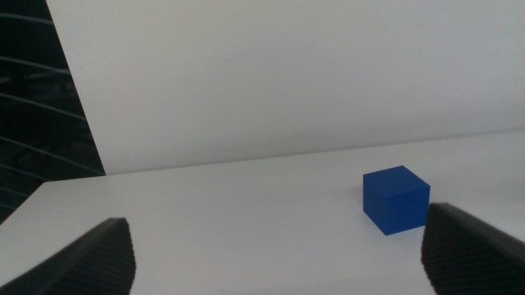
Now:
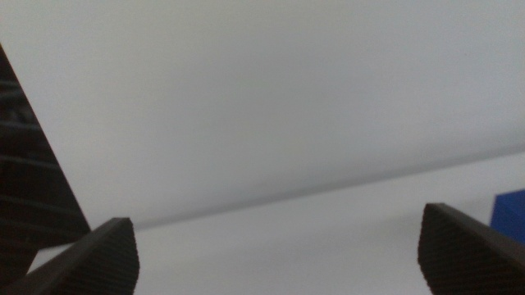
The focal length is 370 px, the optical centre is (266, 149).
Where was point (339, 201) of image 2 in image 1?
[390, 154]
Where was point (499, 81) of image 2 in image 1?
out of view
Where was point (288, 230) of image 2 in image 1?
[326, 177]
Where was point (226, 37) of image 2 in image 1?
out of view
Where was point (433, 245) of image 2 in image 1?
on the gripper
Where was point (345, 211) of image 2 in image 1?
[398, 163]
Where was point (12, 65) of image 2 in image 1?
out of view
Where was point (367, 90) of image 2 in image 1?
[435, 24]
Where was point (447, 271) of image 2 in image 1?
on the gripper
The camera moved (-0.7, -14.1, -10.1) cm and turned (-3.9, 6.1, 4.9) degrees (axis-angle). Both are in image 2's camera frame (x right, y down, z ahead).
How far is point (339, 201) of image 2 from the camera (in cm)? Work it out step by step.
In image 1: (390, 154)
Lens distortion: small
Without the rotation = (390, 154) rotated by (3.9, -6.1, -4.9) degrees = (347, 120)
Shift in y = 120 - 201 = -81 px
Pixels from centre = 120 - 149 = -29 px
Depth = (focal length * move down - pixels from centre * move ahead) / shift = (370 * (-14.1) - (-29) * (-10.1)) / (-81) = (-5217 - 292.9) / (-81) = -5509.9 / (-81) = 68.0 cm
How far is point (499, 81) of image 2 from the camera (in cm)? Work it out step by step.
In image 1: out of view, so can't triangulate
Estimated depth ≈ 72.1 cm
